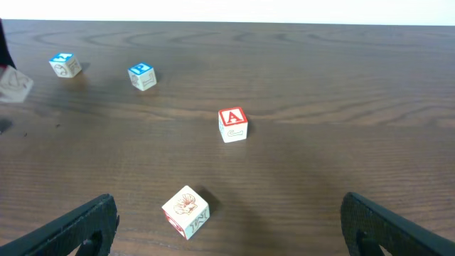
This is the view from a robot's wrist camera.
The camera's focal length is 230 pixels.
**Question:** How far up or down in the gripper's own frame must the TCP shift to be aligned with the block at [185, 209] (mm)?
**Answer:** Shift 79 mm down.

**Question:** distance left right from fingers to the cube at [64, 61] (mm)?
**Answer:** Just about 269 mm left.

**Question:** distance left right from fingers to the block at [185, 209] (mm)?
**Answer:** Just about 35 mm left.

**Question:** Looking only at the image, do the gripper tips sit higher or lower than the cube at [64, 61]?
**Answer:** In the image, the gripper tips appear lower than the cube at [64, 61].

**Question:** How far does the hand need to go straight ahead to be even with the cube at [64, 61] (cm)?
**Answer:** Close to 31.5 cm.

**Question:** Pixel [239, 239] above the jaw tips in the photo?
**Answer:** No.

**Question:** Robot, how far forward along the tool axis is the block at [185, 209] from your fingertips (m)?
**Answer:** Around 0.082 m to go.

